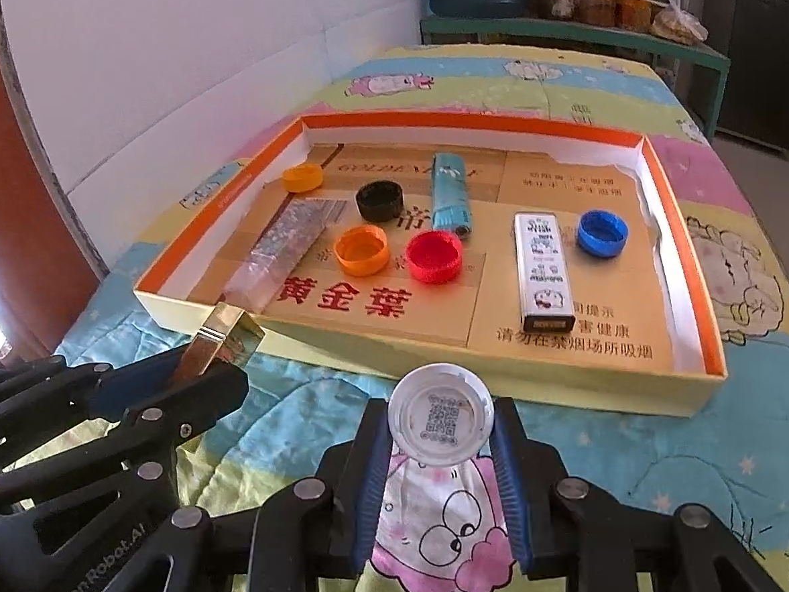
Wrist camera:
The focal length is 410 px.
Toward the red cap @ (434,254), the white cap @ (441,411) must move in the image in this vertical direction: up.
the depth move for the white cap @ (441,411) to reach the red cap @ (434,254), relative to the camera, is farther
